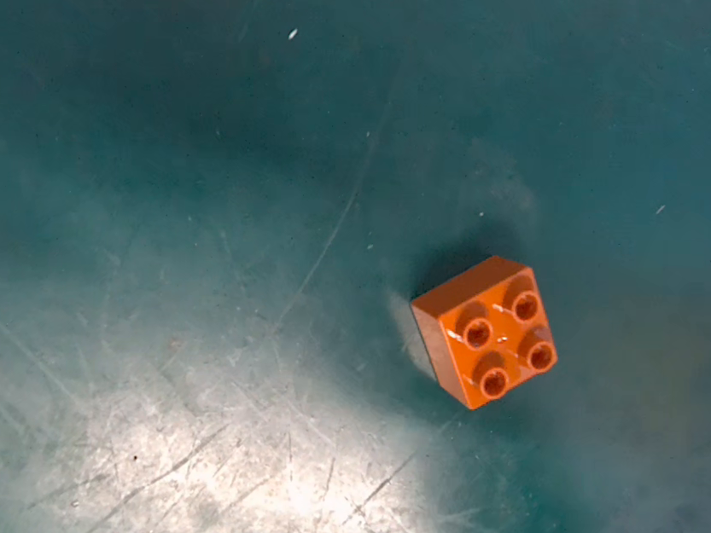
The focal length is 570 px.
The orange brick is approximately 3.5 centimetres in width.
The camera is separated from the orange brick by 16.2 centimetres.
